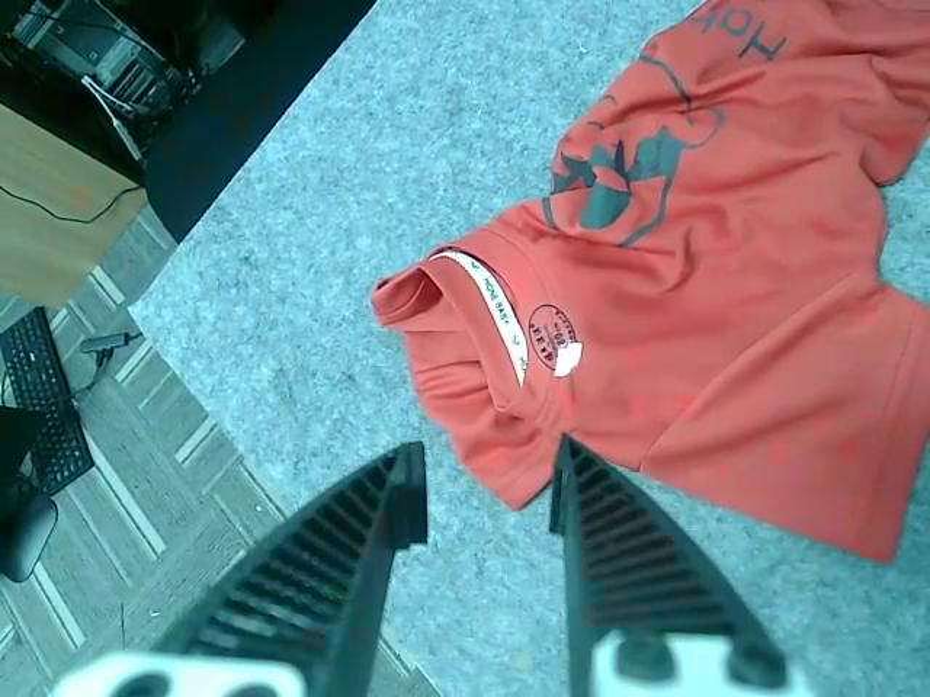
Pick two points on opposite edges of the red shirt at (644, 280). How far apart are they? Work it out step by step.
Real size: about 22.4 cm
Opposite edges: (384, 280), (882, 280)
Apparent size = 882 - 384 = 498 px
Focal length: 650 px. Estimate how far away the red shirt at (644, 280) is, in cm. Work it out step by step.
Distance = focal length * real size / apparent size = 650 * 22.4 / 498 = 29.2 cm
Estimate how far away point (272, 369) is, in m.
0.382
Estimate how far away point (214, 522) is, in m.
1.174
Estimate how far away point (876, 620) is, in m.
0.264
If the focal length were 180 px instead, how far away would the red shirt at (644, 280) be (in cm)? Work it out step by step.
Distance = focal length * real size / apparent size = 180 * 22.4 / 498 = 8.1 cm
